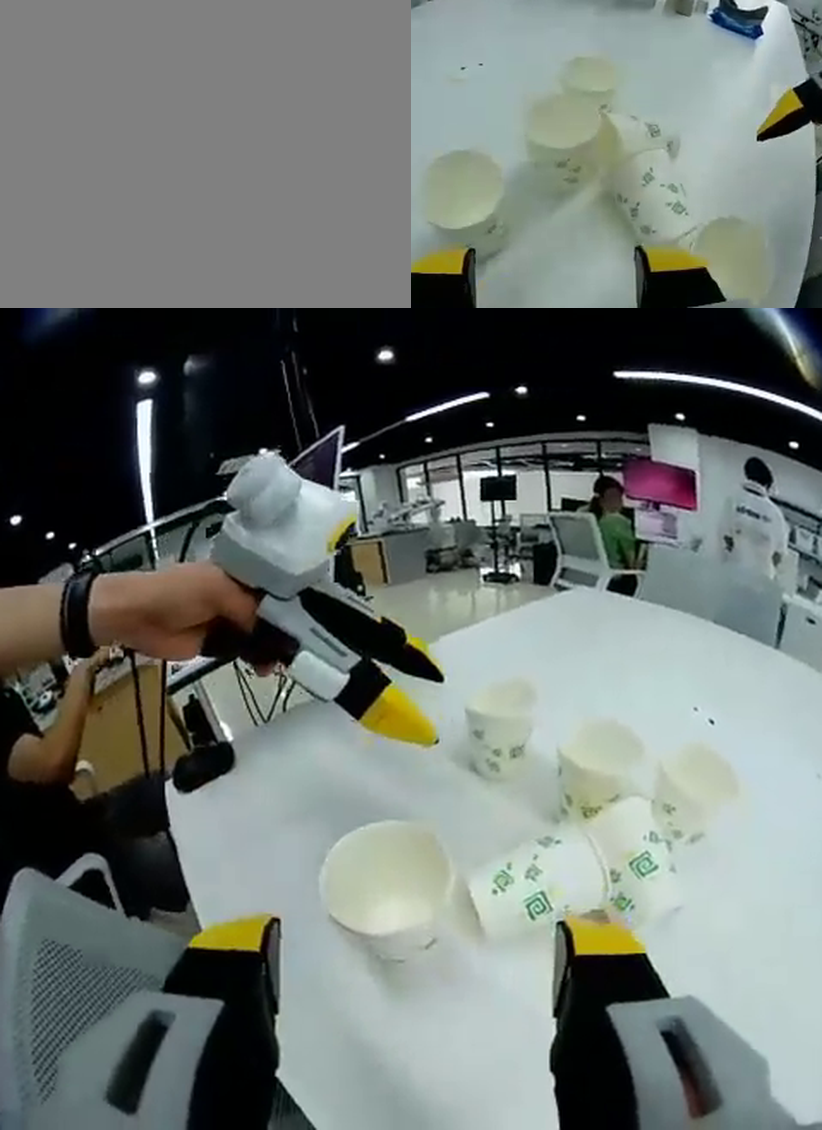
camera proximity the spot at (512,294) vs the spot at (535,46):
the spot at (512,294)
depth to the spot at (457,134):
308 mm
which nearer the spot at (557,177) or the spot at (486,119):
the spot at (557,177)
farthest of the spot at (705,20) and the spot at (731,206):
the spot at (705,20)
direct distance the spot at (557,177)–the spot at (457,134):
165 mm
